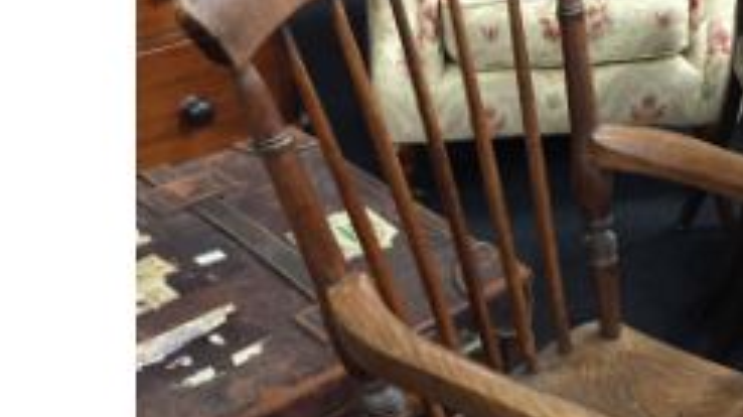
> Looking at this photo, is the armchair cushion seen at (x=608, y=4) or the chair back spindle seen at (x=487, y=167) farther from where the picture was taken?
armchair cushion
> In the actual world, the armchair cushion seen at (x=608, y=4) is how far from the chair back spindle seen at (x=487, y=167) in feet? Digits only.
3.2
